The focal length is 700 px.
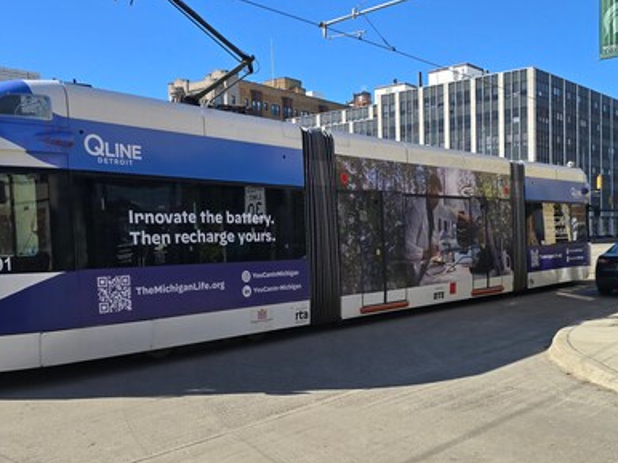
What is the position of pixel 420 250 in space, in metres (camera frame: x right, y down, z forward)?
(2.36, 0.41, 14.65)

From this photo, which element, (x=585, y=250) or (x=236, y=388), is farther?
(x=585, y=250)

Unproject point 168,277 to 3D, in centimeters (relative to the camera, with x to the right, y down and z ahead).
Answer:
(-195, 66, 980)

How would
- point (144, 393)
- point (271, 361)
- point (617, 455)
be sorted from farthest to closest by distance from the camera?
point (271, 361)
point (144, 393)
point (617, 455)

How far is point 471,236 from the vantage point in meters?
16.3

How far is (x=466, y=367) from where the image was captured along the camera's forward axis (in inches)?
361

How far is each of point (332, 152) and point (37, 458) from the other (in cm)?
819

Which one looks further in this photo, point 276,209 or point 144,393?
point 276,209

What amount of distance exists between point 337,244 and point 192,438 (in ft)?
22.4

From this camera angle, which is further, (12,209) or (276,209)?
(276,209)

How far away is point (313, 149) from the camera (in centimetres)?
1236

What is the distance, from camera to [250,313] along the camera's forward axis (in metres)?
11.0

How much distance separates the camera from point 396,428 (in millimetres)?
6306

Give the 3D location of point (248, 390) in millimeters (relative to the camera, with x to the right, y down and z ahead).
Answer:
(-706, 1870, 8144)

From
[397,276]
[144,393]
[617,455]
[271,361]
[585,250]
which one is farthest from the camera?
[585,250]

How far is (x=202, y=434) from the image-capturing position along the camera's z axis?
6308 millimetres

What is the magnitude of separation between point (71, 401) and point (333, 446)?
3521 millimetres

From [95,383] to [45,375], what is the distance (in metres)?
1.00

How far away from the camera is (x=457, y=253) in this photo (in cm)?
1579

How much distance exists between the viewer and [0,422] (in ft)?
23.0

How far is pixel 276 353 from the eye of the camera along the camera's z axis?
35.0 ft

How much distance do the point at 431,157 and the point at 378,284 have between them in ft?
10.9

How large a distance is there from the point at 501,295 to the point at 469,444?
13372mm
